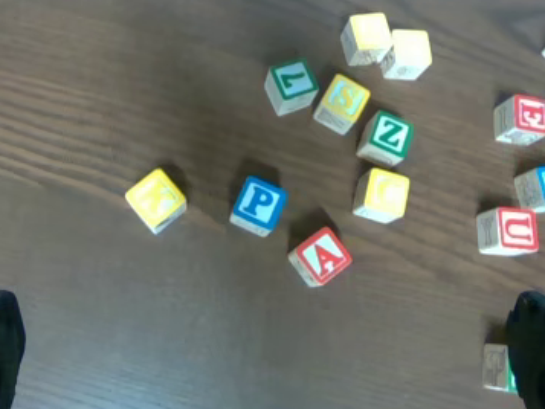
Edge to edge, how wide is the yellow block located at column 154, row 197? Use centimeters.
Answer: 3.0 centimeters
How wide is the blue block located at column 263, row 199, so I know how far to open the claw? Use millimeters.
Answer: 31 millimeters
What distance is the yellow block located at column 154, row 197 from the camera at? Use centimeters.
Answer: 33.6 centimeters
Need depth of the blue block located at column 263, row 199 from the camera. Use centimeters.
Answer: 34.5 centimeters
